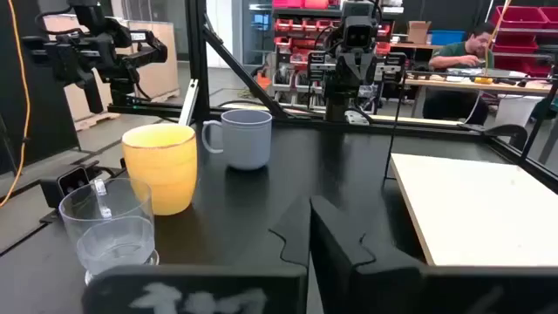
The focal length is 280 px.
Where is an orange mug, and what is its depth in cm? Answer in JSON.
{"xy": [159, 148], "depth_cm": 31.3}
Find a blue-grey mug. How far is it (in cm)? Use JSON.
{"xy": [245, 125], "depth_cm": 44.6}
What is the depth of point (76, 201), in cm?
25.8
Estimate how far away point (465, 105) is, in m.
2.229
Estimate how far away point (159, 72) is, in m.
3.423
